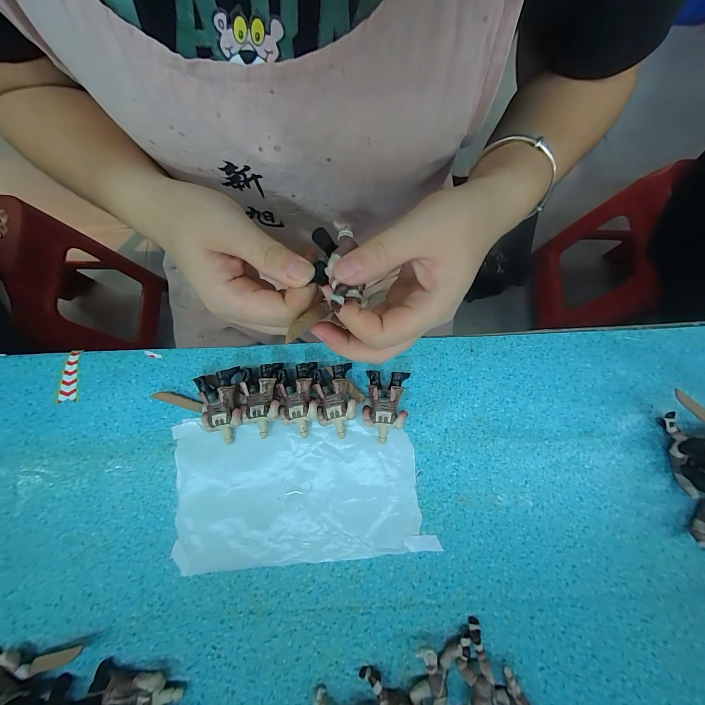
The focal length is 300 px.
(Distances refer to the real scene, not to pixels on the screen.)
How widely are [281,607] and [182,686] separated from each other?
0.269 feet

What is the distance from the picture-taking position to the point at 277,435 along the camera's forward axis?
0.261m

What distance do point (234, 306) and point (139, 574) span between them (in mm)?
230

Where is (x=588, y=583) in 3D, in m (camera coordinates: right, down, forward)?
(0.183, 0.179, 0.233)

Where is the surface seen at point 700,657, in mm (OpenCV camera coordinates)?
(255, 224, 221)

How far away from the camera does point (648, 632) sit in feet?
0.740

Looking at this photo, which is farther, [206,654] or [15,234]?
[15,234]

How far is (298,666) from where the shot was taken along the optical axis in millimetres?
221

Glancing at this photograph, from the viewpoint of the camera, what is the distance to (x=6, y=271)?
22.05 inches

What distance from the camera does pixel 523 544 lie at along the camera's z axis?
9.46 inches

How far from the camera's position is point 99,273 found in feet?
3.372

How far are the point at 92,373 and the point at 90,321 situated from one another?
105.3cm

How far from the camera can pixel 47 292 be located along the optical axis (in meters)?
0.621

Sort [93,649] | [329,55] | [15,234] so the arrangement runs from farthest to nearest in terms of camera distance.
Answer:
[15,234] → [93,649] → [329,55]

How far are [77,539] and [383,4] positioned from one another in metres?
0.397

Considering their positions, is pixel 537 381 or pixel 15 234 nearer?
pixel 537 381

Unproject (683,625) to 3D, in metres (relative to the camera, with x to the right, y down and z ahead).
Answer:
(0.249, 0.205, 0.227)

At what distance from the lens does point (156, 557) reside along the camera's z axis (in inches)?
9.35

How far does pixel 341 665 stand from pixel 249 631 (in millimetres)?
73

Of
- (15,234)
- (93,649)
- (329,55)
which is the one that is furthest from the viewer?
(15,234)

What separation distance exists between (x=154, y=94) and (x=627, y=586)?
45.5 centimetres

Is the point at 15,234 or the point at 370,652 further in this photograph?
the point at 15,234

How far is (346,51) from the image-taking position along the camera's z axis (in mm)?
150
